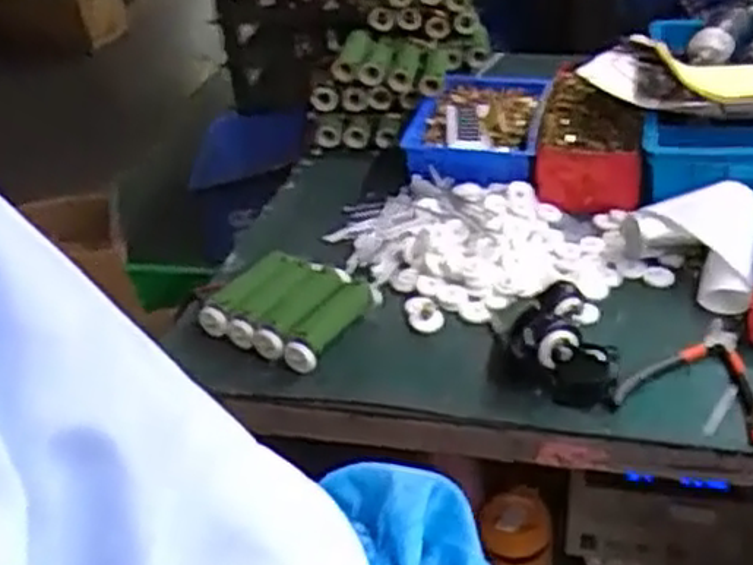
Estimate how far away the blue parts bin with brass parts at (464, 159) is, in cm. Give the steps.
Edges: (400, 137), (534, 138)
Real size ≈ 15.4 cm
Size in pixels = √((534 − 400)² + (138 − 137)²) = 134 px
Focal length ≈ 970 px
Depth = focal length × real size ÷ size in pixels = 970 × 15.4 ÷ 134 = 111.5 cm
